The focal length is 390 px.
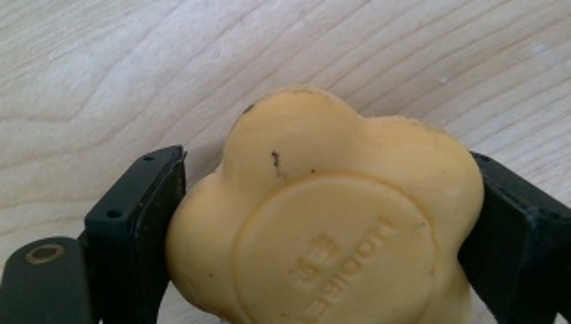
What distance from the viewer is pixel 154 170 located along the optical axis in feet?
0.267

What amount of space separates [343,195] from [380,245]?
0.033ft

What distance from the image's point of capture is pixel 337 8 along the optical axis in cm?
10.7

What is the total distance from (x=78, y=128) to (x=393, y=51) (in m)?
0.093

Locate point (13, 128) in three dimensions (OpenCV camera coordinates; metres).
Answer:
(-0.081, -0.010, 0.112)

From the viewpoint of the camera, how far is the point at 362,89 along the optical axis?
11.2 cm

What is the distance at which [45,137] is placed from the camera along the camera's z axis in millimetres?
113

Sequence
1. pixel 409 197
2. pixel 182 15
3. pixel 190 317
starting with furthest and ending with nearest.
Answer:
pixel 190 317
pixel 182 15
pixel 409 197

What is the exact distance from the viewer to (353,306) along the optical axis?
0.208 feet

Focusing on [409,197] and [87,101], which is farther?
[87,101]

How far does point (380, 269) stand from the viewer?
6.2cm

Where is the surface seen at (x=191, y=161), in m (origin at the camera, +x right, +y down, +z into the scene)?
(-0.028, 0.000, 0.115)

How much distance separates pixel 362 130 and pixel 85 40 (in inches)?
3.37

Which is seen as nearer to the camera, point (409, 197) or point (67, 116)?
point (409, 197)

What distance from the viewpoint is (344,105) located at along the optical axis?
0.216 feet

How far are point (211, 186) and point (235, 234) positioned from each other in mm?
11

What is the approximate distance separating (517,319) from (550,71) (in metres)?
0.077

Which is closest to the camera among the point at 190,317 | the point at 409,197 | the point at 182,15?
the point at 409,197

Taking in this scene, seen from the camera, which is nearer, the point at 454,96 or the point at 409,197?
the point at 409,197

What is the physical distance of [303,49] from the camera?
4.29 inches

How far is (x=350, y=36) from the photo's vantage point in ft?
0.356

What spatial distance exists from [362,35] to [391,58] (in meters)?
0.010

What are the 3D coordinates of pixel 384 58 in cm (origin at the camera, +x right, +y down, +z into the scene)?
(2.7, -2.9, 11.0)
